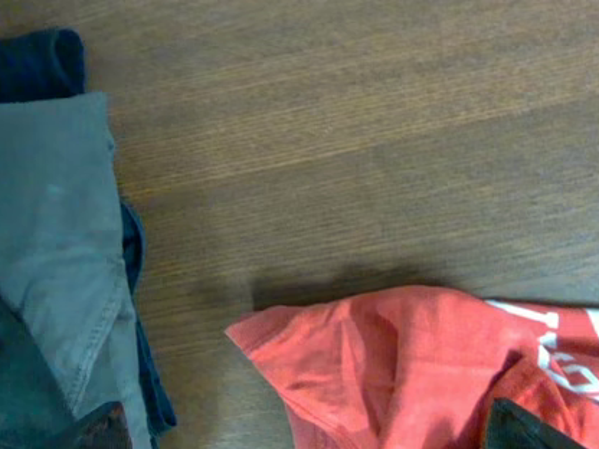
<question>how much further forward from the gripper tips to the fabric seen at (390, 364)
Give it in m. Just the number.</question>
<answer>0.130</answer>
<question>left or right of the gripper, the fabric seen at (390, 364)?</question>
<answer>right</answer>
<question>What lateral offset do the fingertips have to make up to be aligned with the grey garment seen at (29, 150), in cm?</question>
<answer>13.6 left</answer>
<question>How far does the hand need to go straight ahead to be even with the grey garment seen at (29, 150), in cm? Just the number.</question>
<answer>15.4</answer>
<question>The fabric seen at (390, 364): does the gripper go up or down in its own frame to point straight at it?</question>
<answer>down</answer>
